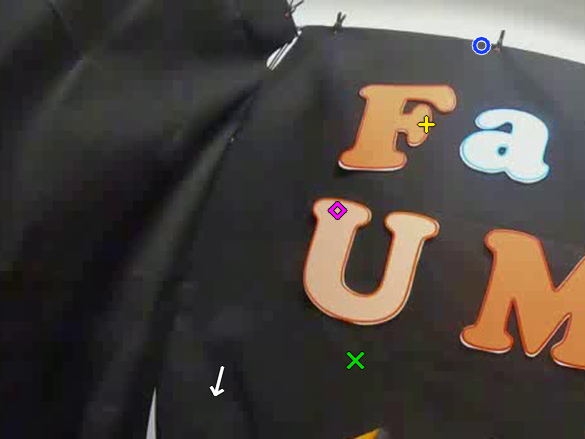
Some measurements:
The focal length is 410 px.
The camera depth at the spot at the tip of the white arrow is 87.3 cm.
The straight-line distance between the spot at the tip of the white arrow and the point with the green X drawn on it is 35.7 cm.
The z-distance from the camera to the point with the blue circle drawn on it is 103.8 cm.
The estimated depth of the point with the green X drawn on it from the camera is 78.7 cm.
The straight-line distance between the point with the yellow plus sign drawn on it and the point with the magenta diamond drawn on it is 32.5 cm.
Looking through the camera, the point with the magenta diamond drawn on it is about 92.6 cm away.
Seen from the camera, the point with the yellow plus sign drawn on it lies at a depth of 95.2 cm.
